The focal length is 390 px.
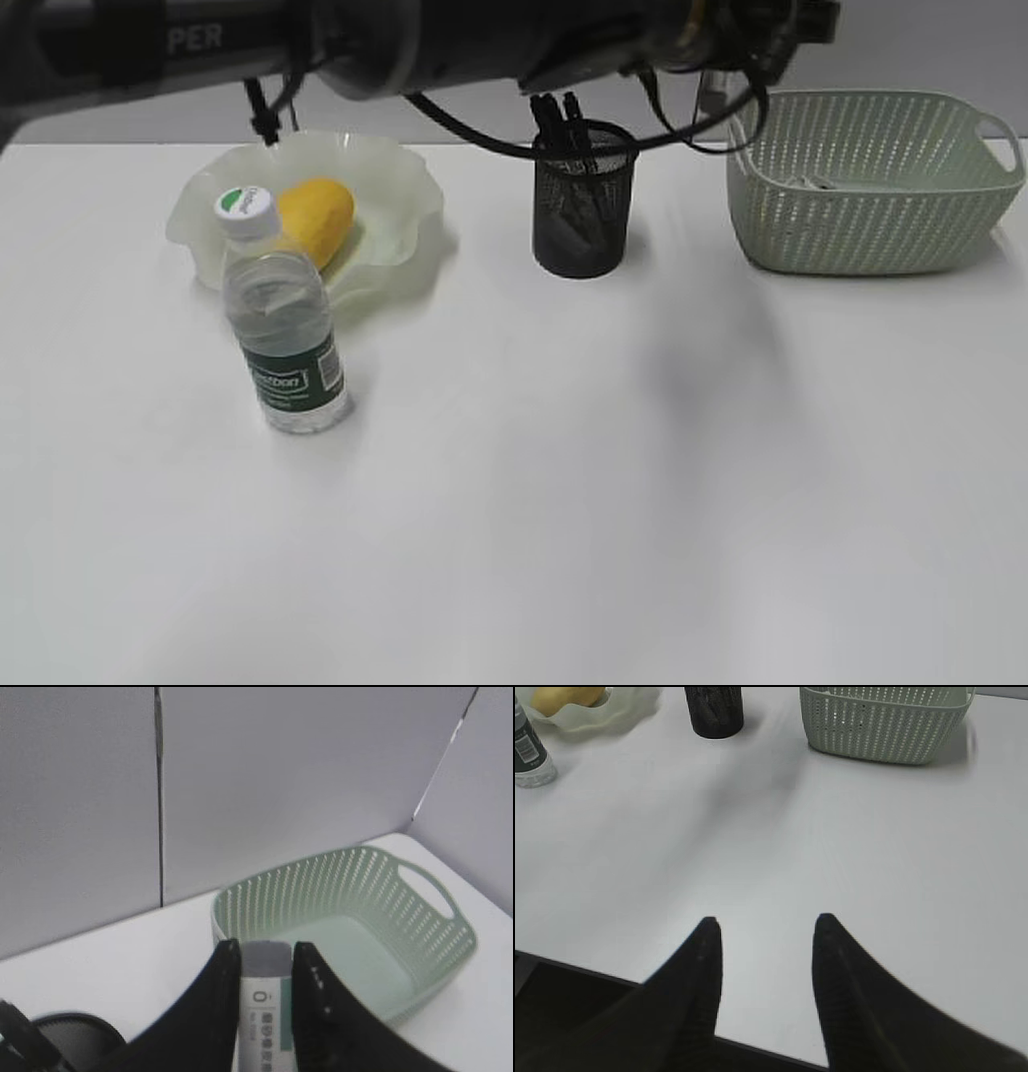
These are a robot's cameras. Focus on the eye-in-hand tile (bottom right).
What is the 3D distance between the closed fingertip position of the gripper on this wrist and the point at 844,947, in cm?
3.1

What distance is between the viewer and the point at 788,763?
515 mm

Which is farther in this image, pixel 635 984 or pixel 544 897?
pixel 544 897

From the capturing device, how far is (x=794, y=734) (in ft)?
1.817

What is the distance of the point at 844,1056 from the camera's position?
0.282 feet

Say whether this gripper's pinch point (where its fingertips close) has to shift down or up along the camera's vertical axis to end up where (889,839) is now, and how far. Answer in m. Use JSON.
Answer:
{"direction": "up", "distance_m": 0.053}

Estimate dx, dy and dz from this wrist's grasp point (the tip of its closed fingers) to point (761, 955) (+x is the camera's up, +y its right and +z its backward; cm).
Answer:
(-5.6, -0.9, -23.1)

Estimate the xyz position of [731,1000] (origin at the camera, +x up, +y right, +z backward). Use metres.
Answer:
(-0.113, -0.035, -0.329)

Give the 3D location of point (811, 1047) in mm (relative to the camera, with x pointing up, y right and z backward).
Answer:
(-141, 29, -306)

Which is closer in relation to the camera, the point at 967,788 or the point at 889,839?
the point at 889,839

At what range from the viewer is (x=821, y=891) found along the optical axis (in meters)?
0.391

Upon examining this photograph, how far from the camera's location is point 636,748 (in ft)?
1.774

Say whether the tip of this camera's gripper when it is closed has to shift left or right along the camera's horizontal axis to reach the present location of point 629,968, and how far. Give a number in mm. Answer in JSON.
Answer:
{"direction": "left", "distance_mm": 126}

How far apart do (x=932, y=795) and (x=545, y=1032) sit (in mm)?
1016

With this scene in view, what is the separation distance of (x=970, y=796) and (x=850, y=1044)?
46.3cm

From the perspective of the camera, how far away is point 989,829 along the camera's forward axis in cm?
43.6

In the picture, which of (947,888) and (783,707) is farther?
(783,707)

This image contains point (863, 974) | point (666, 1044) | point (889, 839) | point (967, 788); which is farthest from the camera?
point (967, 788)

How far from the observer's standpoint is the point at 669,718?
584 mm

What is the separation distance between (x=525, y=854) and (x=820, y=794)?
0.337 meters

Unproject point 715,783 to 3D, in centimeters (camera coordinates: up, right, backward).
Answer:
(10.3, -7.2, -49.5)

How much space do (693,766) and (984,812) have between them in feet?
1.173

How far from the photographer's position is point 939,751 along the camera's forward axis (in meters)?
0.489

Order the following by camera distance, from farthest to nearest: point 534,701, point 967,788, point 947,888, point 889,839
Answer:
point 534,701 > point 967,788 > point 889,839 > point 947,888

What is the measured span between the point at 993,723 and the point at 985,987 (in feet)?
1.325

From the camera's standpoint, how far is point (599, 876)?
411mm

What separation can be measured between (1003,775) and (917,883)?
21.4 centimetres
